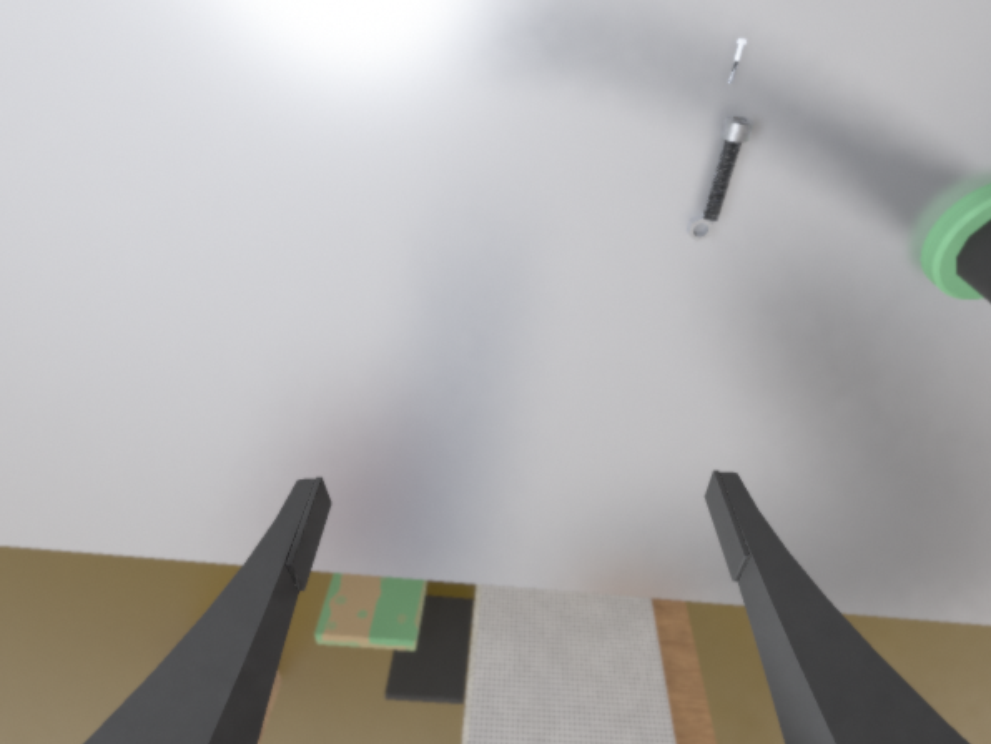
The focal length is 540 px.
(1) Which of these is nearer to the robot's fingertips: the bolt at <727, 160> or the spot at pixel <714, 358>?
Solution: The bolt at <727, 160>.
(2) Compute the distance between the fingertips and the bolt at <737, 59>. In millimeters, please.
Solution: 324 mm.
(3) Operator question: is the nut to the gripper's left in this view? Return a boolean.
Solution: False
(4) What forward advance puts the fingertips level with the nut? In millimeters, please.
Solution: 288 mm.
